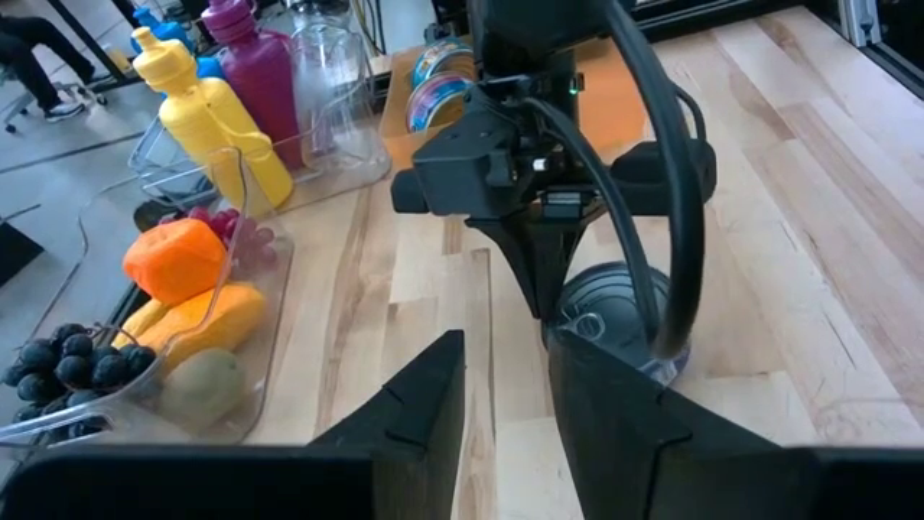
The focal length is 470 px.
To face the fruit bin at column 146, row 416 head-on, the hand should translate 21.6 centimeters to the left and 13.8 centimeters down.
Counting only the direction the gripper points, the fruit bin at column 146, row 416 is ahead of the jaw tips by 14.9 centimeters.
